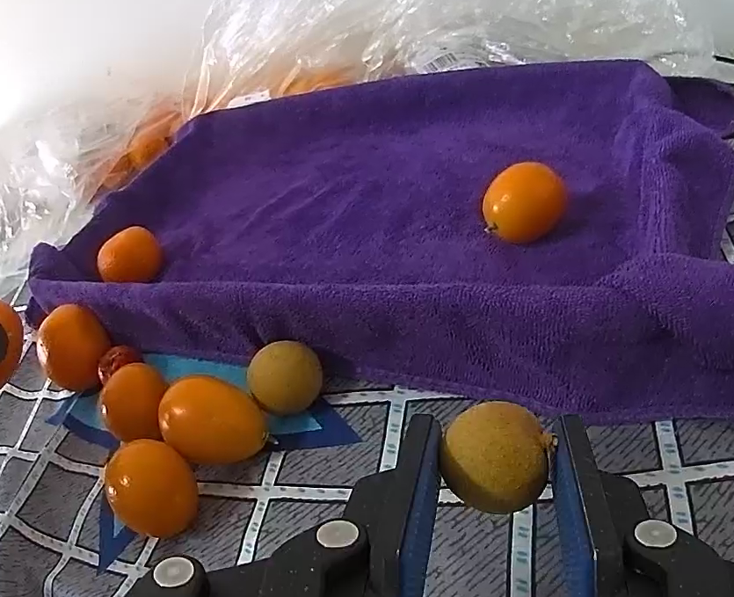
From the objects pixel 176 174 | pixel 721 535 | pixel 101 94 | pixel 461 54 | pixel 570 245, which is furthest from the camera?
pixel 101 94

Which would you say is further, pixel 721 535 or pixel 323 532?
pixel 721 535

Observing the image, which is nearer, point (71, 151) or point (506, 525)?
point (506, 525)

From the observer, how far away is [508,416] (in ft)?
0.357

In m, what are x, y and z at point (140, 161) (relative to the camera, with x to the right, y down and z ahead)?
(-0.222, -0.126, 0.475)

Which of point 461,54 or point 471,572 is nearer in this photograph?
point 471,572

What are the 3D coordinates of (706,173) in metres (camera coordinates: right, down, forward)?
(0.129, -0.050, 0.175)

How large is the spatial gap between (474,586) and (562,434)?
0.055m

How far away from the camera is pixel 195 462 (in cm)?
17.9

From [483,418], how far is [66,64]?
26.96 inches

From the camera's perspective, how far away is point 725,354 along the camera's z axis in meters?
0.120

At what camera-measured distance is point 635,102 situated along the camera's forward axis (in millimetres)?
235

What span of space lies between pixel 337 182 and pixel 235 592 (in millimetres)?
266

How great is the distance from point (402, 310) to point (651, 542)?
0.362ft

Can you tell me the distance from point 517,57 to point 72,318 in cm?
30.4

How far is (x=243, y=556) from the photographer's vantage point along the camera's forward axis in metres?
0.155

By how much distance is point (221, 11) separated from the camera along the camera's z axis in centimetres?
43.4

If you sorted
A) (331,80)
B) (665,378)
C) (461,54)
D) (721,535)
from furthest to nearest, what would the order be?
1. (331,80)
2. (461,54)
3. (665,378)
4. (721,535)

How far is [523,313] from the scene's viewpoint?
0.147 meters

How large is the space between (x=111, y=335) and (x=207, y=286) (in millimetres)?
86

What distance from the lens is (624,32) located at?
33.0 centimetres

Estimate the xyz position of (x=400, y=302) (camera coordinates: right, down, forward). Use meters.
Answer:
(0.010, 0.001, 0.166)

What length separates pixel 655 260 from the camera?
5.30 inches
